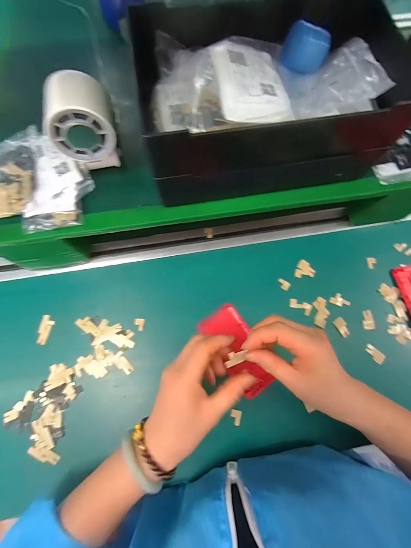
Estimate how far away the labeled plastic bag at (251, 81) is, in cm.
25.0
